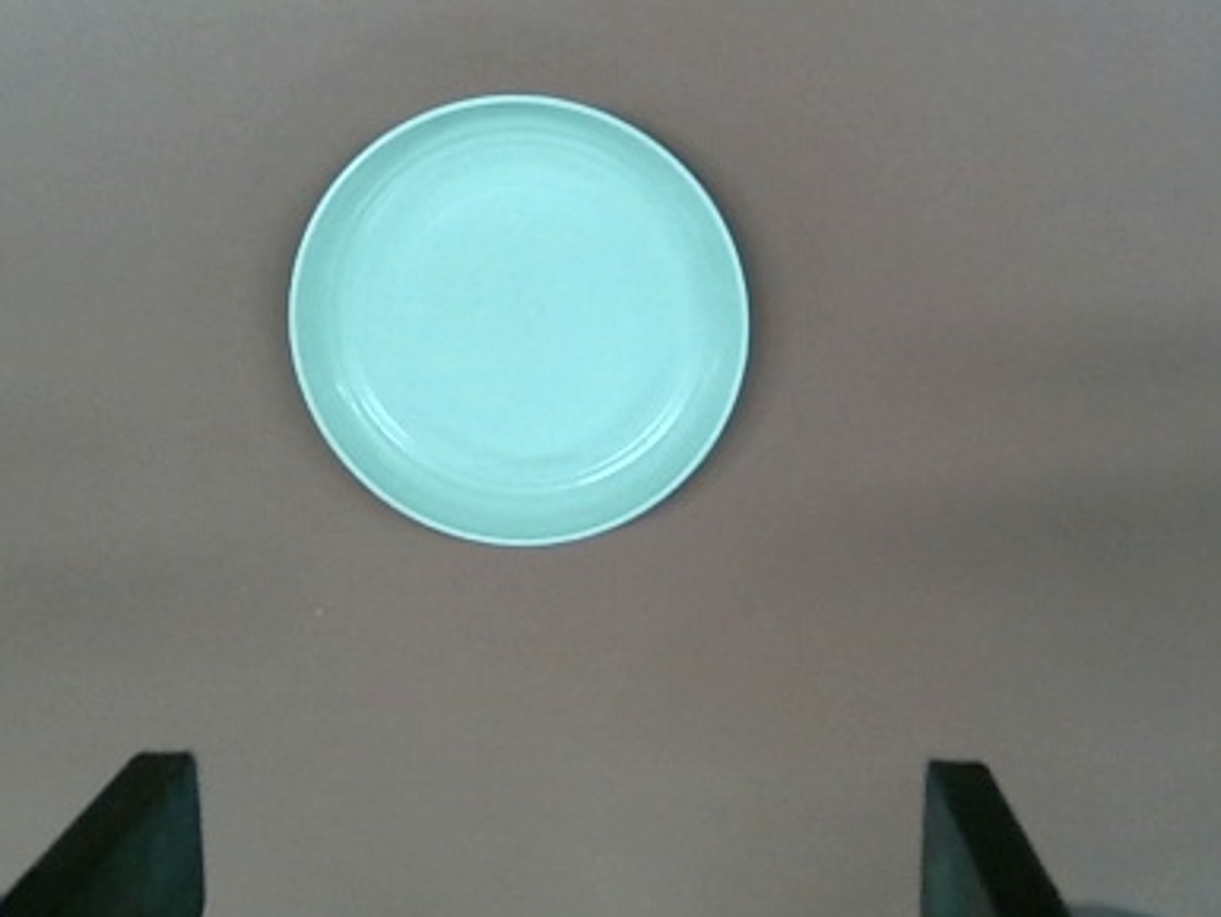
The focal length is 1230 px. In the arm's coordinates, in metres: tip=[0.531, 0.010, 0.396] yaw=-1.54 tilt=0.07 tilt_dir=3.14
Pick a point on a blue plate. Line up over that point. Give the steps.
Blue plate: pixel (515, 303)
Where the gripper would land: (624, 316)
Offset right in the image ≈ -0.048 m
Offset up in the image ≈ 0.006 m
Image right, in the arm's axes = (cos(yaw), sin(yaw)) = (cos(-1.54), sin(-1.54)) = (0.031, -1.000)
Image up, in the arm's axes = (-sin(yaw), cos(yaw)) = (1.000, 0.031)
Move = offset right × image right + offset up × image up = -0.048 × (0.031, -1.000) + 0.006 × (1.000, 0.031) = (0.005, 0.048) m
New position = tip + move = (0.531, 0.010) + (0.005, 0.048) = (0.536, 0.058) m
Distance to move = √(0.005² + 0.048²) = 0.048 m
Already lined up (within 0.02 m)? 0.048 ≥ 0.02, so no
